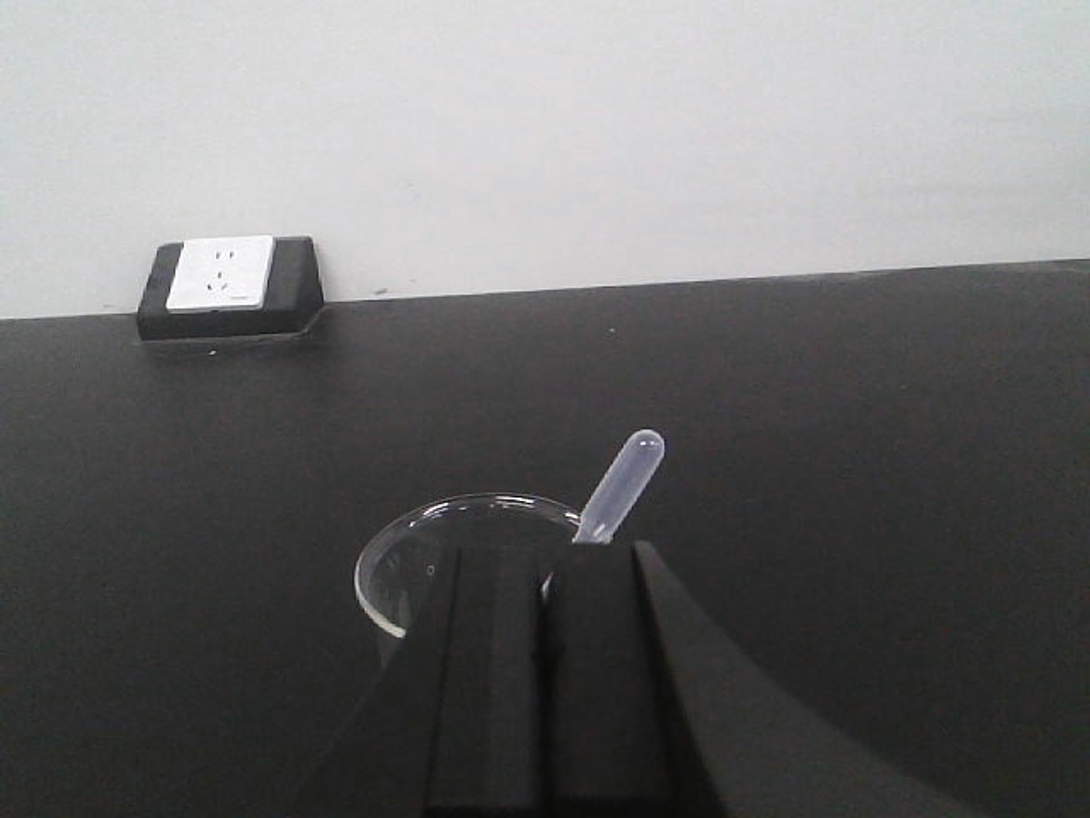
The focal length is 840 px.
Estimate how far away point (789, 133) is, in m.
0.778
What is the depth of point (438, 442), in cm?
53.9
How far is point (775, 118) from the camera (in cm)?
77.2
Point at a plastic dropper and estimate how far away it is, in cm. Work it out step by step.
Location: (617, 484)
Opposite edges: (603, 478), (638, 500)
Apparent size = √((638 - 603)² + (500 - 478)²) = 41 px
Actual size ≈ 1.2 cm
Depth = focal length · actual size / apparent size = 840 · 1.2 / 41 = 24.6 cm
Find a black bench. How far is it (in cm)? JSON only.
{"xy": [850, 443], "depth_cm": 50.4}
